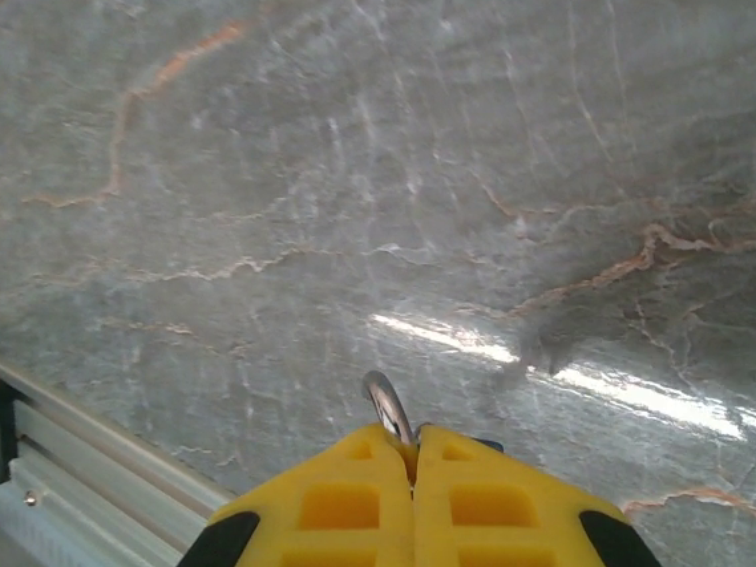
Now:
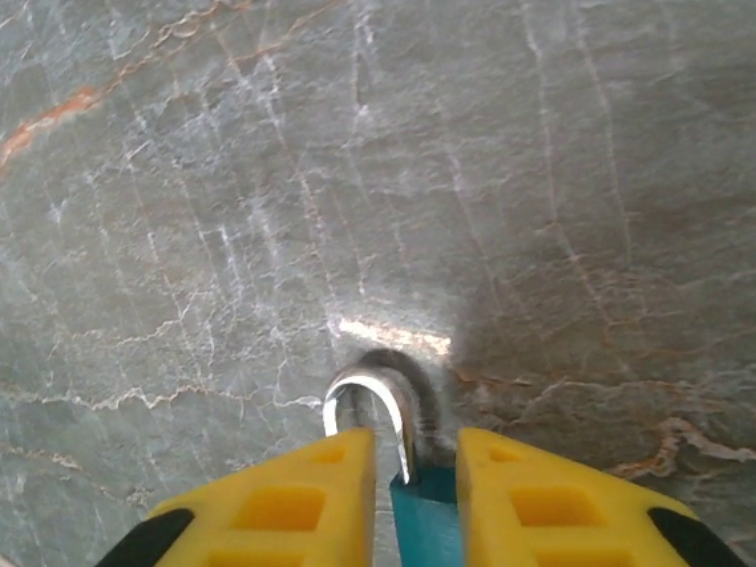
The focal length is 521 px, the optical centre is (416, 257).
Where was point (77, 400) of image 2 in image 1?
[195, 274]
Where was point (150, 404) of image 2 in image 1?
[259, 268]
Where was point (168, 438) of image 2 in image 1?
[270, 295]
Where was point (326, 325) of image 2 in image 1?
[407, 186]
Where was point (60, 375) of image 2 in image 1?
[183, 254]
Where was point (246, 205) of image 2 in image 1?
[352, 100]
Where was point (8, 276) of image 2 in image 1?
[148, 177]
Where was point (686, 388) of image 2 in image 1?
[661, 201]
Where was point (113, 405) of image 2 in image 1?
[226, 274]
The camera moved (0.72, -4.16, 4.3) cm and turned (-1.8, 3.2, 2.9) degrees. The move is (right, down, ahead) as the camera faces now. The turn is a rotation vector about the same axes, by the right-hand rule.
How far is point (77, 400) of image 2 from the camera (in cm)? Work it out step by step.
In image 1: (195, 274)
Lens distortion: small
Without the rotation = (195, 274) rotated by (1.8, -3.2, -2.9) degrees = (161, 270)
Shift in y = 270 - 400 = -130 px
Pixels from centre = 270 - 257 = 13 px
Depth = (focal length * move down - pixels from centre * move ahead) / shift = (521 * (-4.16) - 13 * 4.3) / (-130) = (-2167.36 - 55.9) / (-130) = -2223.26 / (-130) = 17.1 cm
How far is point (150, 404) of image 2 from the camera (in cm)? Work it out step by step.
In image 1: (259, 268)
Lens distortion: small
Without the rotation = (259, 268) rotated by (1.8, -3.2, -2.9) degrees = (227, 261)
Shift in y = 261 - 404 = -143 px
Pixels from centre = 261 - 257 = 4 px
Depth = (focal length * move down - pixels from centre * move ahead) / shift = (521 * (-4.16) - 4 * 4.3) / (-143) = (-2167.36 - 17.2) / (-143) = -2184.56 / (-143) = 15.3 cm
